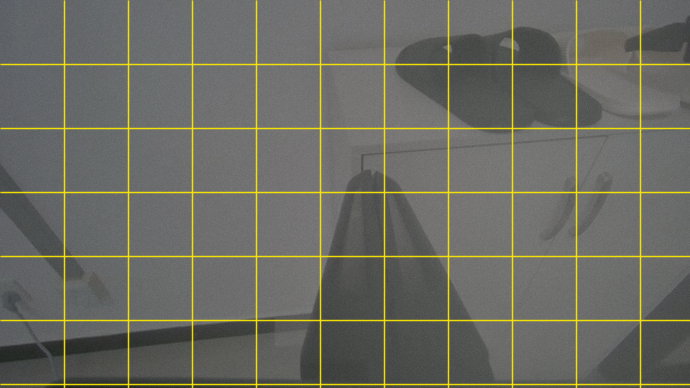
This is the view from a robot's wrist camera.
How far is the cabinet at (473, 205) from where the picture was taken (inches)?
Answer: approx. 14.3 inches
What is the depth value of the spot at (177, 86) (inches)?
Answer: approx. 20.6 inches
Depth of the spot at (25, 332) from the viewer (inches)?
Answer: approx. 32.1 inches
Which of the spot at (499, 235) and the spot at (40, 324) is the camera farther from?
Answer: the spot at (40, 324)
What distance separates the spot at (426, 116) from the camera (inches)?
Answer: approx. 13.2 inches
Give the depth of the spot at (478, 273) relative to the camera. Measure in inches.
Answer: approx. 17.5 inches
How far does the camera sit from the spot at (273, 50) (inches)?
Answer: approx. 20.1 inches
